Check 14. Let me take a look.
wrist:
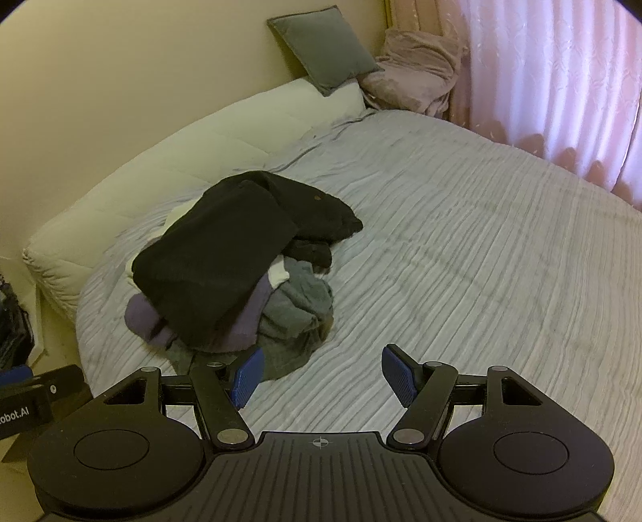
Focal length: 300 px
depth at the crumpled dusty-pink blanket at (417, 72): 117.0 centimeters
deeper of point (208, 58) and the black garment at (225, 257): point (208, 58)
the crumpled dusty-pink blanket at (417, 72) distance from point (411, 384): 157.2 centimeters
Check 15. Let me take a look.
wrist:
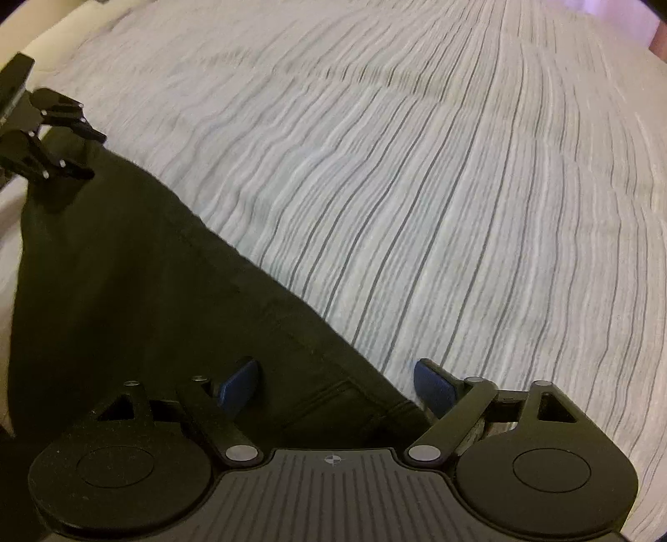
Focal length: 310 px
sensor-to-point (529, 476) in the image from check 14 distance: 3.7 centimeters
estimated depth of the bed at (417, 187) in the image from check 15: 18.3 centimeters
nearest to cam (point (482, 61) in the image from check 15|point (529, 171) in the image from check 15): point (529, 171) in the image from check 15
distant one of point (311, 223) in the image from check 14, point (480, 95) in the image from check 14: point (480, 95) in the image from check 14
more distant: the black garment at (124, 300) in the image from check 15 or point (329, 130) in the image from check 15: point (329, 130) in the image from check 15
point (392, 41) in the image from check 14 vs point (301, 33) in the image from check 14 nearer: point (301, 33) in the image from check 14
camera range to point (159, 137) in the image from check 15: 23.8 centimeters
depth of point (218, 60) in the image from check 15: 28.3 centimeters
